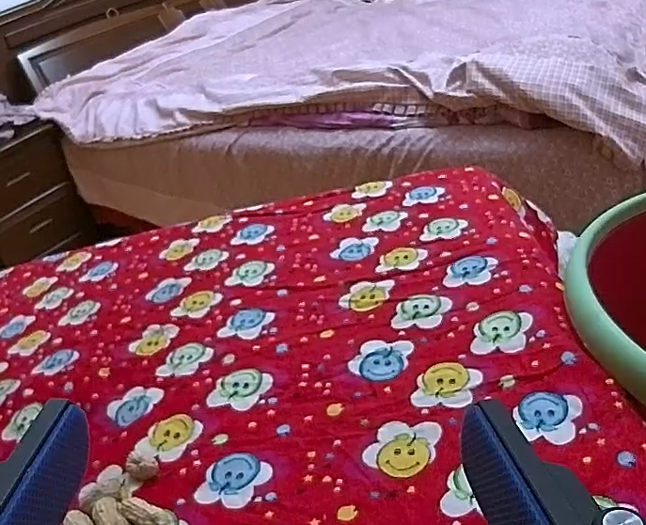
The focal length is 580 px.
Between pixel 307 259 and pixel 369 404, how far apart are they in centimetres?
18.5

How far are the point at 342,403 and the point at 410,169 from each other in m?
0.782

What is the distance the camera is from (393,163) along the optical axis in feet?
3.470

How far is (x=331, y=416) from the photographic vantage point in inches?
12.21

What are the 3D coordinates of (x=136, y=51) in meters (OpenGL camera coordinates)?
(-0.766, 0.880, -2.221)

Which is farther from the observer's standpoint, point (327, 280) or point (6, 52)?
point (6, 52)

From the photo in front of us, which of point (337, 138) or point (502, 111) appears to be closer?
point (502, 111)

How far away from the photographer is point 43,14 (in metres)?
2.048

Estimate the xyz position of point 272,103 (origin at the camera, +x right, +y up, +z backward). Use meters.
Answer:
(-0.111, 0.353, -1.263)

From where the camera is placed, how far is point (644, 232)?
393 millimetres

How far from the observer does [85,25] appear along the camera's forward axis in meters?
2.191

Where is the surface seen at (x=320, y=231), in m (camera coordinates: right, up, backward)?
(-0.002, 0.027, -0.515)

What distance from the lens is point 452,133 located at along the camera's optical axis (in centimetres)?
98.0

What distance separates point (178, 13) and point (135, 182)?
3.985 feet

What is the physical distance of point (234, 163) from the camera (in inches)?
52.52

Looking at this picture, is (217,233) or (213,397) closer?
(213,397)

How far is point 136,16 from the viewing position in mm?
2335

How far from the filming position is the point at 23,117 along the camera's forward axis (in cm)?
187.9

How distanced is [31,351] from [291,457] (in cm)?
27.8

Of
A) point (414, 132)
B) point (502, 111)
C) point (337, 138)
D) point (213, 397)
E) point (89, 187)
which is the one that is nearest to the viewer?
point (213, 397)

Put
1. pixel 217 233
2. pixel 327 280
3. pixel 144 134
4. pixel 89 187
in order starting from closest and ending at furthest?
pixel 327 280 < pixel 217 233 < pixel 144 134 < pixel 89 187

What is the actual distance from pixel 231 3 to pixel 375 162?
2.054 m

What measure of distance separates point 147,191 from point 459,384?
4.972 ft
